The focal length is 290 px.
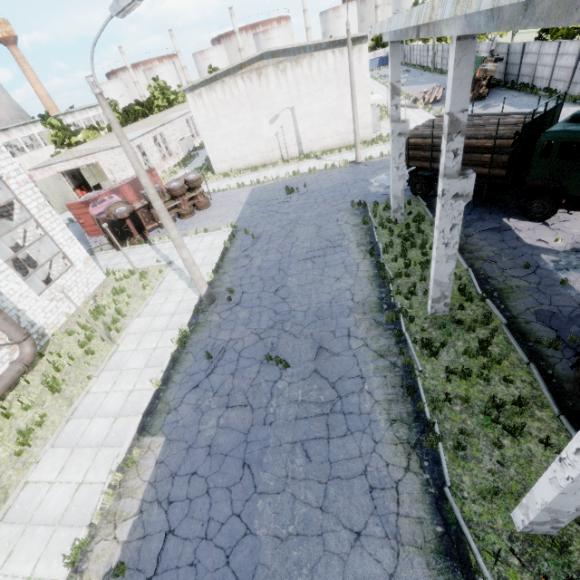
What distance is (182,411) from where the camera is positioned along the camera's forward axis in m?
9.59

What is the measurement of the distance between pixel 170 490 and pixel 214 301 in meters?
7.75

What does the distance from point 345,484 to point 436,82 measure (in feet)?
185

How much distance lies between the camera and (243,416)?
353 inches

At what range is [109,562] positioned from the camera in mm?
6867

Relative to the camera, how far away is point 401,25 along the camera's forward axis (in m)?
6.85

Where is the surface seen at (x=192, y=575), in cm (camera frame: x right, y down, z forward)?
(-213, 623, 634)

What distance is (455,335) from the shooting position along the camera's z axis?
9422 mm

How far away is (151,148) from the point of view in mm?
36812

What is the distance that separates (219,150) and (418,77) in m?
44.1

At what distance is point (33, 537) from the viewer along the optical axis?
7.66 m

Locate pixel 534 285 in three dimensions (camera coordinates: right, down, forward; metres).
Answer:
(8.65, -0.18, 10.27)

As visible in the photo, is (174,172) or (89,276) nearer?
(89,276)

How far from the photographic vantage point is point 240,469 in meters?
7.78

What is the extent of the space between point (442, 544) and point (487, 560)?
2.46ft

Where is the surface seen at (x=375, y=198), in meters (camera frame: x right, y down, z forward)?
(5.44, -5.78, 18.41)

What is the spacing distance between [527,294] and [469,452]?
20.6 ft

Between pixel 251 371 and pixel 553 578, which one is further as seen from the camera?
pixel 251 371

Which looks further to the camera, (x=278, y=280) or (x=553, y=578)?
(x=278, y=280)

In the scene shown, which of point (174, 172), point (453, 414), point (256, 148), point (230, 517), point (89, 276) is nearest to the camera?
point (230, 517)

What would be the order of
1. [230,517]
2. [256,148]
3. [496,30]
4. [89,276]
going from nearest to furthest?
[496,30]
[230,517]
[89,276]
[256,148]

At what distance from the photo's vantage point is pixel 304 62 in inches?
966

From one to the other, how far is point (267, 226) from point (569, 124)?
14.6 meters
